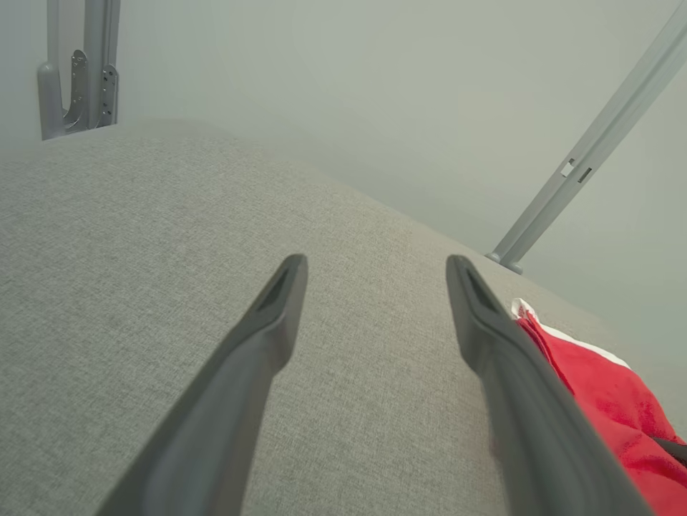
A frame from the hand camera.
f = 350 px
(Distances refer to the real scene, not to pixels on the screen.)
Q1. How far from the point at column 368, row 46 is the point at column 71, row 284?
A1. Just about 23.8 inches.

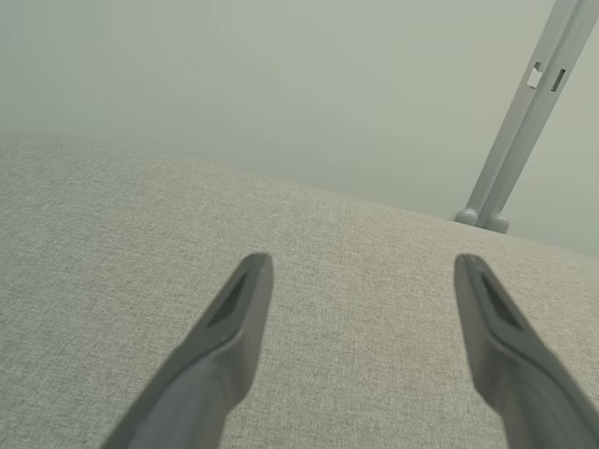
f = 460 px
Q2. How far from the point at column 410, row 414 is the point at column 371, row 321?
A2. Just about 2.6 inches.

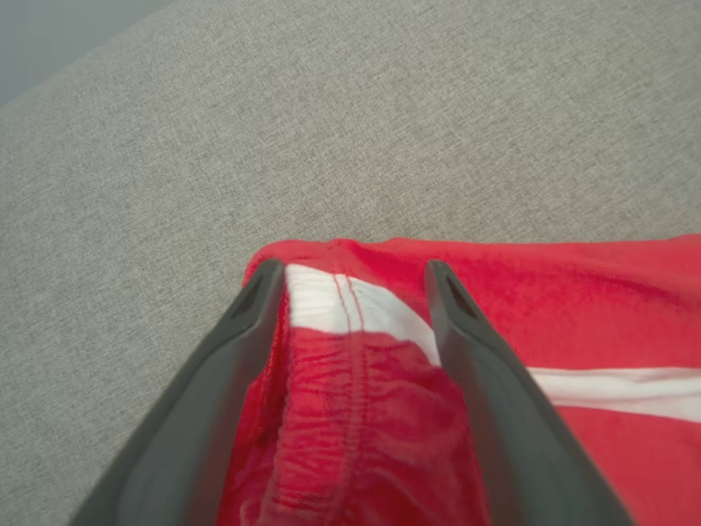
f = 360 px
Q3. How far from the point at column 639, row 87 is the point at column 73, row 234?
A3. Just about 10.9 inches.

